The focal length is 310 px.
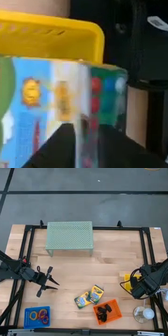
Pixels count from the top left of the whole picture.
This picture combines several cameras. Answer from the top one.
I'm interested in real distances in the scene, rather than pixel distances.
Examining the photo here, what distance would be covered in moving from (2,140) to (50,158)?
0.225ft

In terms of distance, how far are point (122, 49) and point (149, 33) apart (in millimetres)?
24

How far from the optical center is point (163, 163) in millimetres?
76

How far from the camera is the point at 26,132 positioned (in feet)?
0.43

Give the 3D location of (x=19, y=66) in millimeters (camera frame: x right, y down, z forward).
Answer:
(-28, -8, 131)

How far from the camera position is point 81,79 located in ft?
0.39

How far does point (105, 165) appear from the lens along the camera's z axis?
91mm

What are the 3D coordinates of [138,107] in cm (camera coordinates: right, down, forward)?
(4.3, 1.9, 24.7)

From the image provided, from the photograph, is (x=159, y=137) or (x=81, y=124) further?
(x=159, y=137)

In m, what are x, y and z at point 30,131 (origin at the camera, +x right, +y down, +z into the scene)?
(-0.024, 0.021, 0.131)

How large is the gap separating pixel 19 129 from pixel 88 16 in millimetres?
100

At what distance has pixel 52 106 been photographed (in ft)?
0.41

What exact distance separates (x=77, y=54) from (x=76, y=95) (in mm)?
53

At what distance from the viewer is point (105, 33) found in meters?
0.21

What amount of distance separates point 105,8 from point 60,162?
14.9cm

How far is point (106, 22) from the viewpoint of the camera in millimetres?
206

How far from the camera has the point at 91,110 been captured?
0.377 feet

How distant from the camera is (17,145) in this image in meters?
0.13

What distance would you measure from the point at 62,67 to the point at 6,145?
0.05m
